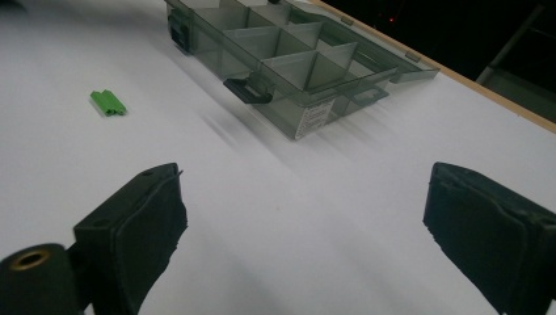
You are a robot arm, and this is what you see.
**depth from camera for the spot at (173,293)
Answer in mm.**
around 125 millimeters

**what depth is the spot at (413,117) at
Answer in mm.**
around 284 millimeters

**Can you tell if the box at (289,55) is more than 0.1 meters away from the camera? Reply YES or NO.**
YES

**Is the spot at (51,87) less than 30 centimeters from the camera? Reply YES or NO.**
YES

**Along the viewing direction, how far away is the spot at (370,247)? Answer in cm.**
around 16 centimeters

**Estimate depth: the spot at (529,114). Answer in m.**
around 0.40 meters

